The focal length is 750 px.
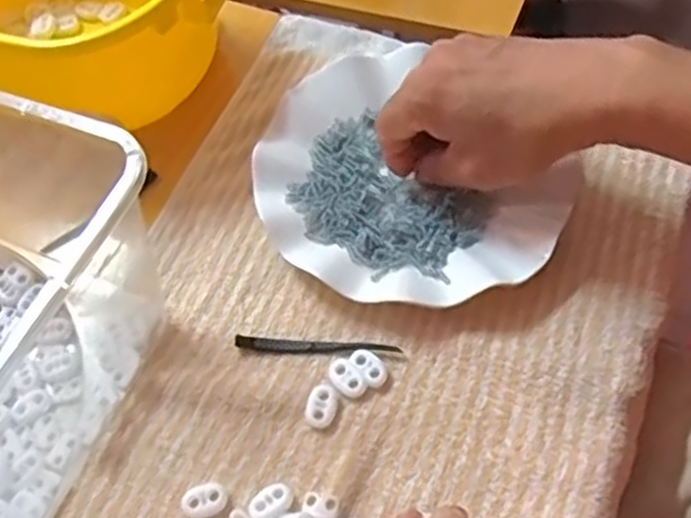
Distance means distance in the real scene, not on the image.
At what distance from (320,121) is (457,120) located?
0.128m

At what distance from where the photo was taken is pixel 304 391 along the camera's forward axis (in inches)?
15.96

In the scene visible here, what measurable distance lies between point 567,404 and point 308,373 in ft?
0.435

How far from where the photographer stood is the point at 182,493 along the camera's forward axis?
0.382 m

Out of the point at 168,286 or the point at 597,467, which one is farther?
the point at 168,286

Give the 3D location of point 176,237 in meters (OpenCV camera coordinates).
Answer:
(-0.105, -0.013, 0.460)

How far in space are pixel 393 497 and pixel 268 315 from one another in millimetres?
121

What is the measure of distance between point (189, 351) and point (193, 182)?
0.119 metres

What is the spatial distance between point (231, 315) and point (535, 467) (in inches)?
7.05

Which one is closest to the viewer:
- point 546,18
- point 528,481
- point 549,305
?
point 528,481

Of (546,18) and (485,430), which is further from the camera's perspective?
(546,18)

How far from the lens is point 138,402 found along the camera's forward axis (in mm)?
407

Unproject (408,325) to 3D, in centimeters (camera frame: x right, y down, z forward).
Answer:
(3.4, 3.6, 42.0)

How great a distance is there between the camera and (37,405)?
0.407 metres

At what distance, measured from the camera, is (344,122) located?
487mm

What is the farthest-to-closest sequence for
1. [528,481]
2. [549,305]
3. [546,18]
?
[546,18] > [549,305] > [528,481]

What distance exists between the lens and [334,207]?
0.448 meters

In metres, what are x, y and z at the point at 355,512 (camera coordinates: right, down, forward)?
(0.005, 0.123, 0.373)

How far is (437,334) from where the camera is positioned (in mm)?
416

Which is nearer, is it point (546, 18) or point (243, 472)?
point (243, 472)

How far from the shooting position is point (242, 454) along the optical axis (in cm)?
39.0

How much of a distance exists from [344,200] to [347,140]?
46 mm

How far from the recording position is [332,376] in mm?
402
